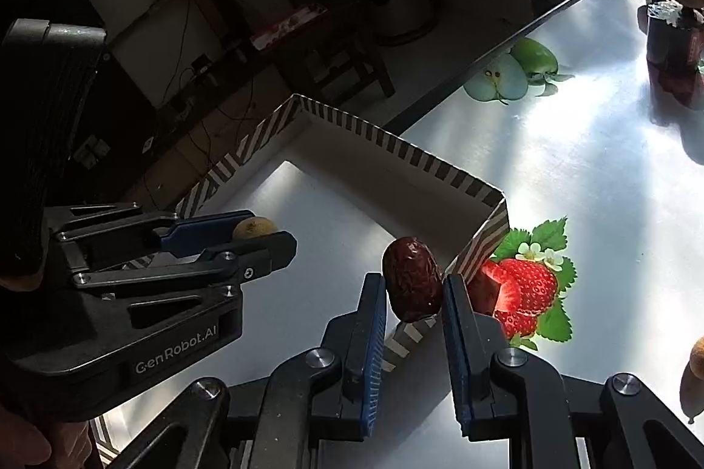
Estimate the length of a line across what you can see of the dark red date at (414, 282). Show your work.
Actual size: about 2.9 cm
Edges: (403, 237), (423, 320)
Apparent size = sqrt((423 - 403)^2 + (320 - 237)^2) = 85 px
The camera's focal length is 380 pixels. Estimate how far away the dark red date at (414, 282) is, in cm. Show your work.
Depth = focal length * actual size / apparent size = 380 * 2.9 / 85 = 13.0 cm
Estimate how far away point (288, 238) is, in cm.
18.2
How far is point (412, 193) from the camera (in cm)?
26.4
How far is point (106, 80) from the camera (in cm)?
134.7
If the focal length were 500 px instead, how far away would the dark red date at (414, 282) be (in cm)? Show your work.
Depth = focal length * actual size / apparent size = 500 * 2.9 / 85 = 17.1 cm
